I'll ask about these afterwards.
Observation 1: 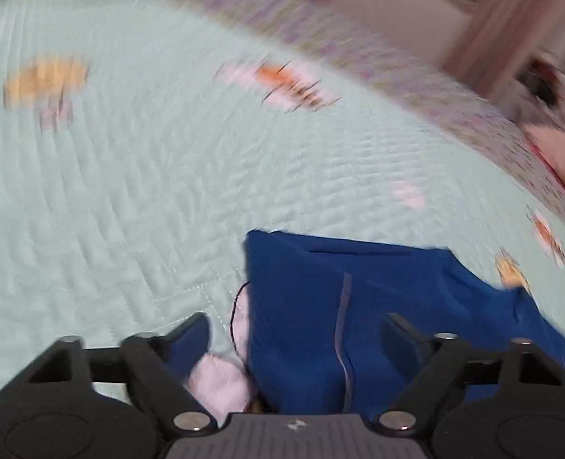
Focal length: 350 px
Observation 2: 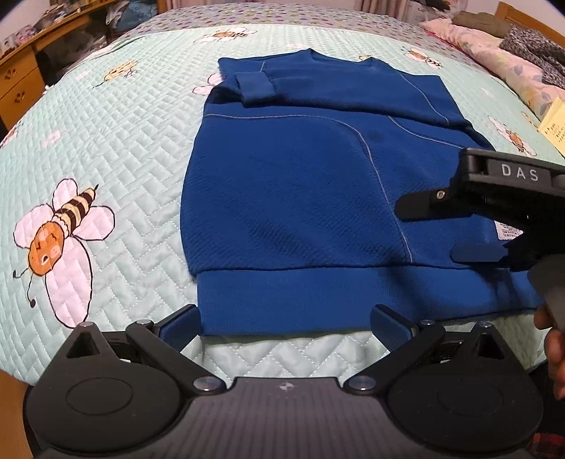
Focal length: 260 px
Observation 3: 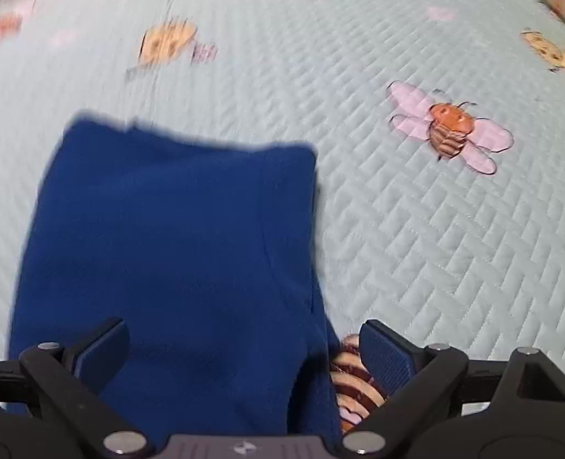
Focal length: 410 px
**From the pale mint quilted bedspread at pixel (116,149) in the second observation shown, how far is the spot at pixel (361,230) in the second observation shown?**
approx. 30.5 cm

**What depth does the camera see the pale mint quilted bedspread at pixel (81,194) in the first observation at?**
approx. 21.2 cm

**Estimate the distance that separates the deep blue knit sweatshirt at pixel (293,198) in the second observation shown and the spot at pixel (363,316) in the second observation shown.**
approx. 11.5 cm

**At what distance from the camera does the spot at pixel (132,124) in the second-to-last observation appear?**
approx. 29.9 cm

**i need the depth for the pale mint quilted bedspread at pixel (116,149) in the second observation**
approx. 27.3 cm

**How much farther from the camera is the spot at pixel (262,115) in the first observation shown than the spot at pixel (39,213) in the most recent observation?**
10.1 cm

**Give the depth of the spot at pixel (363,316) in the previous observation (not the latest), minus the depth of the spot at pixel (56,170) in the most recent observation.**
-11.6 cm

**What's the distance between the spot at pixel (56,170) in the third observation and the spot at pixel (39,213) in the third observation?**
approx. 4.4 cm

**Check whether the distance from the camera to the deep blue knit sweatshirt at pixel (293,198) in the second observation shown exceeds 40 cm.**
no

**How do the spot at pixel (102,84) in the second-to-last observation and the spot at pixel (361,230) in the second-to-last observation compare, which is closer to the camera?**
the spot at pixel (361,230) in the second-to-last observation

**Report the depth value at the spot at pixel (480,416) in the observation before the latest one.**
approx. 3.7 cm

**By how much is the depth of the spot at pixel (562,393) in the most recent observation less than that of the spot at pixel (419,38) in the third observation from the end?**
179.9 cm

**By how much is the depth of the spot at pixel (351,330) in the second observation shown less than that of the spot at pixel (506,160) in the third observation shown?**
18.9 cm

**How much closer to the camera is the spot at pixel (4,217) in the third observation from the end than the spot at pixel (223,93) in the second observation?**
14.3 cm

